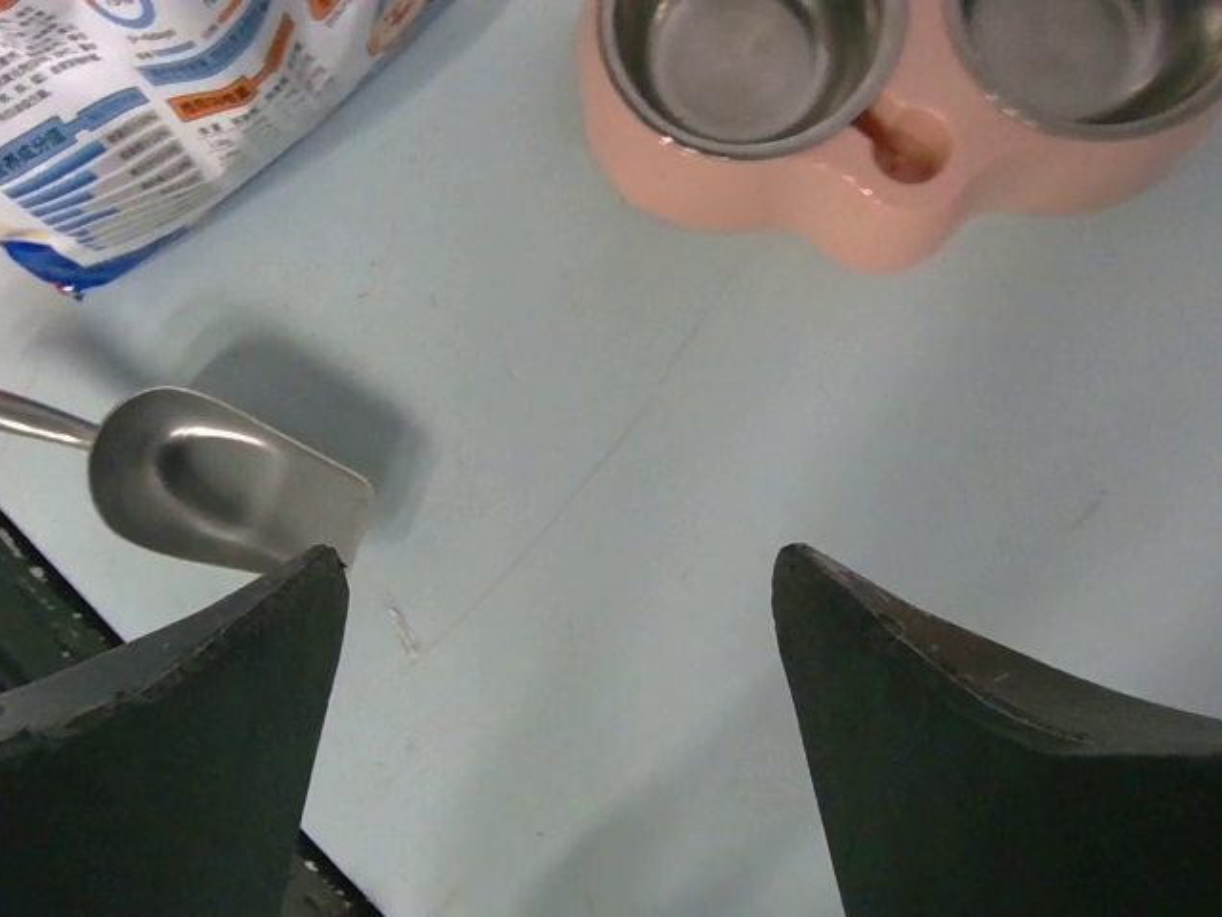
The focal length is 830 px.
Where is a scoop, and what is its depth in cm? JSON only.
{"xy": [220, 488], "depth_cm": 42.3}
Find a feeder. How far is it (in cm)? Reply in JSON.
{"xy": [888, 191], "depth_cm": 35.5}
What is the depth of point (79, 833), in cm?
6.9
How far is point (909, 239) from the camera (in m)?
0.375
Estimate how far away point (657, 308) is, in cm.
41.4
